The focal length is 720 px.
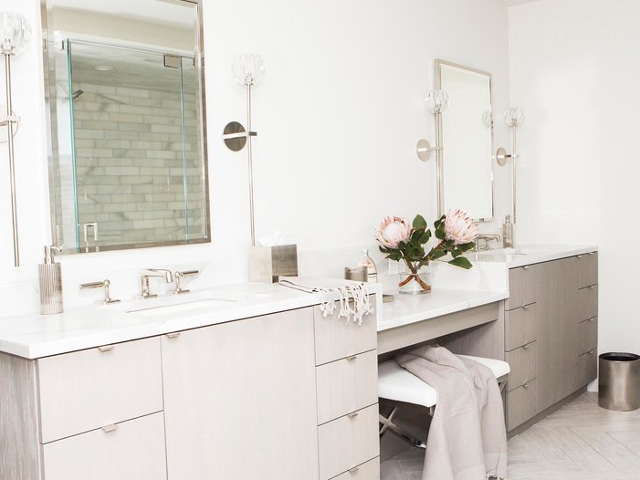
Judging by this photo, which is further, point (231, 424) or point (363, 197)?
point (363, 197)

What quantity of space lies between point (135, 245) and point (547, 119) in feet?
9.33

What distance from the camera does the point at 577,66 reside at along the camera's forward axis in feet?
13.7

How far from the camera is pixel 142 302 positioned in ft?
7.51

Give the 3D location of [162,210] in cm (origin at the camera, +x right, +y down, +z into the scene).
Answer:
(-52, -10, 244)

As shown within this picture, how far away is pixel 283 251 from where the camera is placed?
8.66 ft

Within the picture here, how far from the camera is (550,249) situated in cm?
395

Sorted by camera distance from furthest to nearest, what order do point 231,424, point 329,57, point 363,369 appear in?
point 329,57
point 363,369
point 231,424

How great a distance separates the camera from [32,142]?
7.01 ft

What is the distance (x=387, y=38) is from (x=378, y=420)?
1.80 metres

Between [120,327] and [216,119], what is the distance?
3.43ft

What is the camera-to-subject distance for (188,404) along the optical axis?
6.26ft

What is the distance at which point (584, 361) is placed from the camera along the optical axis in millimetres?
3980

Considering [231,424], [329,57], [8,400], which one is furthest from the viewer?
[329,57]

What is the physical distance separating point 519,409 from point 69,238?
2175 mm

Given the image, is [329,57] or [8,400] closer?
[8,400]

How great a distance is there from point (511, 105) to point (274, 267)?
2420 mm

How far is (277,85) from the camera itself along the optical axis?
2.83 m

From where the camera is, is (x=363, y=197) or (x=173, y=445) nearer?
(x=173, y=445)

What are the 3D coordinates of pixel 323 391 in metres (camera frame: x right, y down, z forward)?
(0.01, 0.48, 2.28)

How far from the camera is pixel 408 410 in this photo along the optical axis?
3333mm

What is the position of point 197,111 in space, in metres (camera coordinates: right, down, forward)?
(-0.42, -0.44, 2.53)

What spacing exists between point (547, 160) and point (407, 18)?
1.36 metres
